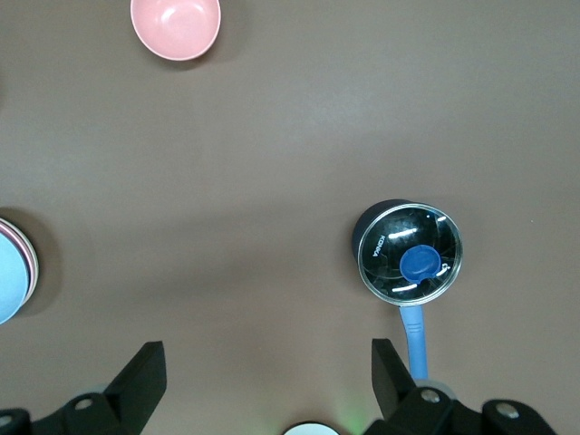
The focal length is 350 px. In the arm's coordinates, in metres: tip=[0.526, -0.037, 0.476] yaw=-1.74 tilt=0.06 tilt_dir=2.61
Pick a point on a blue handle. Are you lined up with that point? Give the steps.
Blue handle: pixel (410, 254)
Spot straight below the gripper: (289, 206)
Offset right in the picture ≈ 0.186 m
Offset up in the picture ≈ -0.060 m
Picture right, in the arm's axes = (cos(yaw), sin(yaw)) = (cos(-1.74), sin(-1.74)) = (-0.168, -0.986)
Picture up, in the arm's axes = (-sin(yaw), cos(yaw)) = (0.986, -0.168)
Move = offset right × picture right + offset up × picture up = 0.186 × (-0.168, -0.986) + (-0.060) × (0.986, -0.168) = (-0.090, -0.173) m
Target = tip + move = (0.526, -0.037) + (-0.090, -0.173) = (0.436, -0.210) m
Length of the move = √((-0.090)² + (-0.173)²) = 0.195 m
Lined up (within 0.02 m)? 0.195 ≥ 0.02, so no
